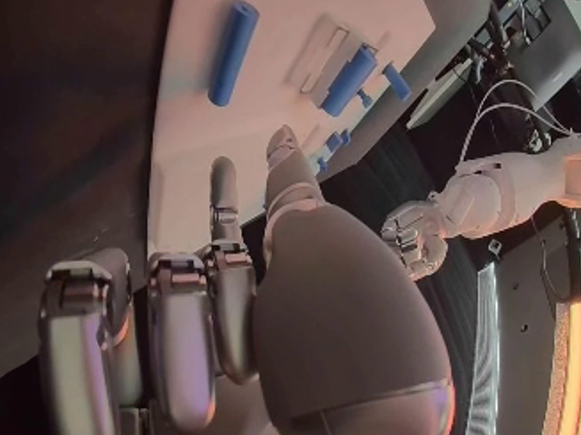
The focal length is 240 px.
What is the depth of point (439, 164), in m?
2.37
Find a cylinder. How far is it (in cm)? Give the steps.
Position in the image: (233, 52)
Endpoints: (212, 104), (247, 3)
Size in pixels = sqrt((247 - 212)^2 + (104 - 3)^2) = 107 px
True size: about 5.0 cm
Depth = focal length * true size / size in pixels = 240 * 5.0 / 107 = 11.2 cm
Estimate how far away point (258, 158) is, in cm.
26.7
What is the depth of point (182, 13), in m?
0.09
